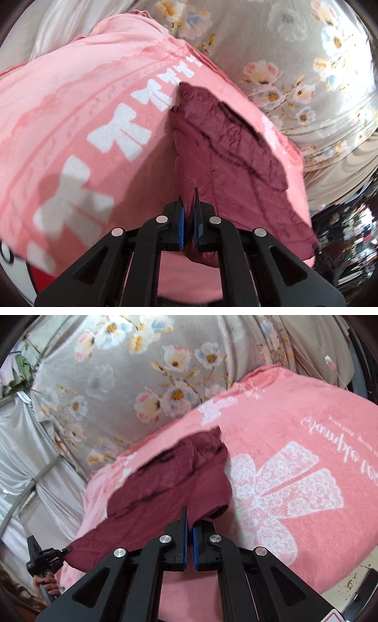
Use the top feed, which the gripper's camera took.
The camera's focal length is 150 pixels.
Q: What depth does the camera see pixel x=308, y=209 at?
[1] 149 mm [2] 686 mm [3] 320 mm
A: 2
Q: How much distance lies between the pink blanket @ x=82, y=106 and pixel x=308, y=209, point to point?
[1] 1215 mm [2] 743 mm [3] 1986 mm [4] 3247 mm
A: 1
Q: How long would a straight line from pixel x=214, y=237 to pixel x=158, y=141 be?
[1] 460 mm [2] 155 mm [3] 320 mm [4] 223 mm
A: 4
Q: camera-to-pixel x=261, y=55 minus camera-to-pixel x=158, y=141?
[1] 257 mm [2] 167 mm
A: 1
Q: Can you tell me whether pixel x=307, y=148 or the pink blanket @ x=82, y=106 is closer to the camera?
[1] the pink blanket @ x=82, y=106 [2] pixel x=307, y=148
A: 1
Q: What is the depth value of pixel x=131, y=44?
[1] 378 mm [2] 181 mm
A: 1
Q: Find the distance between pixel x=144, y=176 and the camera.
[1] 399 mm [2] 117 mm [3] 216 mm
A: 3
